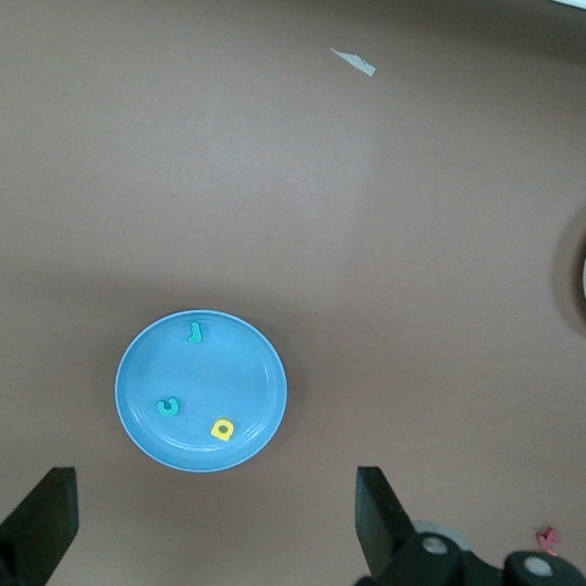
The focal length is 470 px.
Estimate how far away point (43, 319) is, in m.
0.551
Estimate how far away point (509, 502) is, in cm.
62.0
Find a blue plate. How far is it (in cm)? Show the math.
Pixel: (202, 383)
Endpoints: (115, 391), (286, 391)
Span in the image = 286 − 115 = 171 px
True span ≈ 19.8 cm
Depth = focal length × true span / span in the image = 470 × 19.8 / 171 = 54.4 cm
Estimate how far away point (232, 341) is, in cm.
56.0
